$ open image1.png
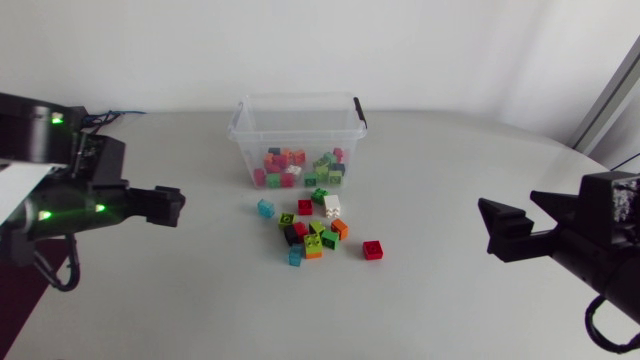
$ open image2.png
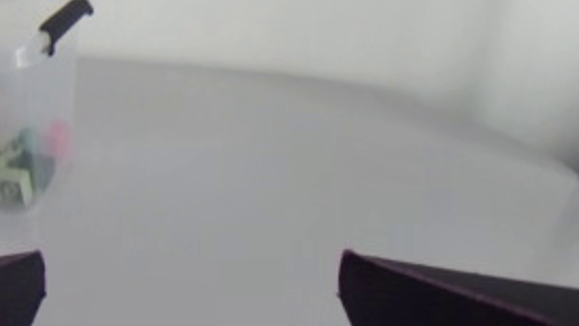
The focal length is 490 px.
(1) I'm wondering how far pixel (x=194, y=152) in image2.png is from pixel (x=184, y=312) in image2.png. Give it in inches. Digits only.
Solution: 9.2
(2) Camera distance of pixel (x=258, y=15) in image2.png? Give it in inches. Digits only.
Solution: 29.1
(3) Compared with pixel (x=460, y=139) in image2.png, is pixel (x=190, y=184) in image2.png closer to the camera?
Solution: yes
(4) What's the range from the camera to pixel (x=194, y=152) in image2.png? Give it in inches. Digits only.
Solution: 21.8
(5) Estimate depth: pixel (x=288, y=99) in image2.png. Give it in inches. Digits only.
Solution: 28.0
